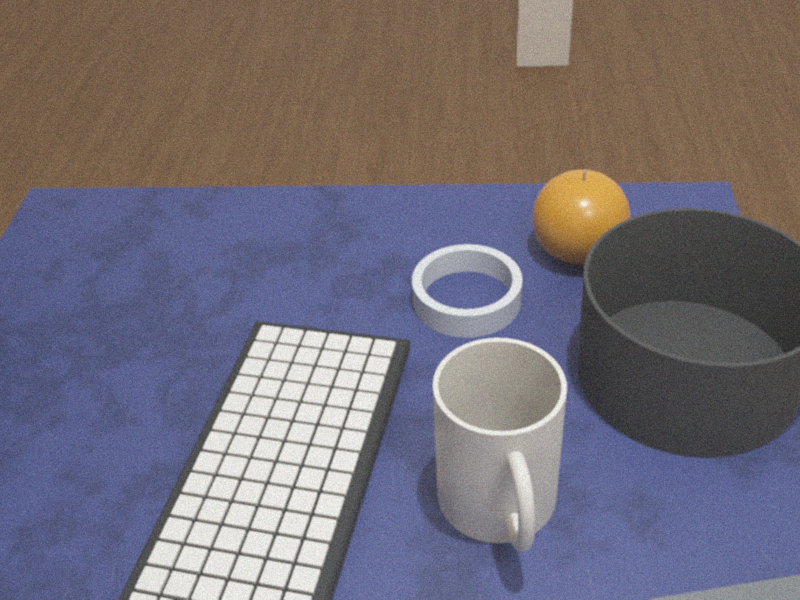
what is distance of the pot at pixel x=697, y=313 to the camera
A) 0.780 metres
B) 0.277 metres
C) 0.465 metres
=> A
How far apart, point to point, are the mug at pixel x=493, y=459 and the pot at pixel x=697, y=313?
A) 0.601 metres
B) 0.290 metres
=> B
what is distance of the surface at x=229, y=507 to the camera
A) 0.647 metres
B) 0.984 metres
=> A
